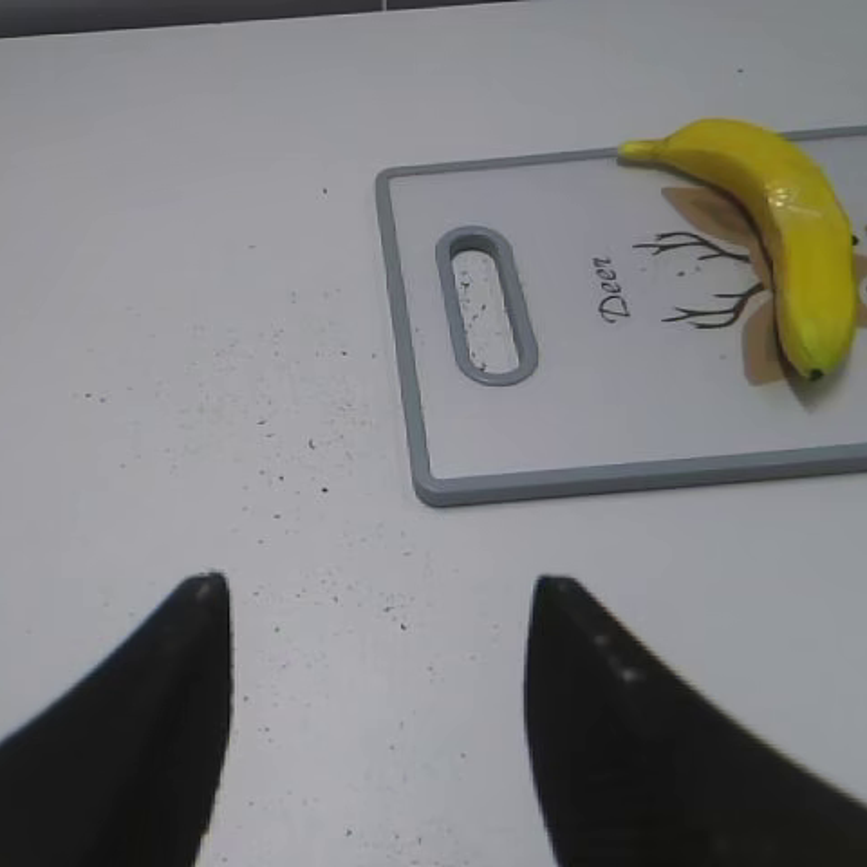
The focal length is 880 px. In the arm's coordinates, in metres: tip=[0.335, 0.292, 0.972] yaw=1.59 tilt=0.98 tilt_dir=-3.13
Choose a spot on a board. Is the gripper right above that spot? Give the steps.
Board: at (575, 416)
Going straight down, the gripper lands: below the image
Offset right in the image ≈ 0.097 m
Offset up in the image ≈ 0.190 m
Image right, in the arm's axes = (cos(yaw), sin(yaw)) = (cos(1.59), sin(1.59)) = (-0.019, 1.000)
Image up, in the arm's axes = (-sin(yaw), cos(yaw)) = (-1.000, -0.019)
Move = offset right × image right + offset up × image up = 0.097 × (-0.019, 1.000) + 0.190 × (-1.000, -0.019) = (-0.192, 0.093) m
Target = tip + move = (0.335, 0.292) + (-0.192, 0.093) = (0.143, 0.385) m
Distance to move = √((-0.192)² + 0.093²) = 0.213 m
Lined up (within 0.02 m)? 0.213 ≥ 0.02, so no
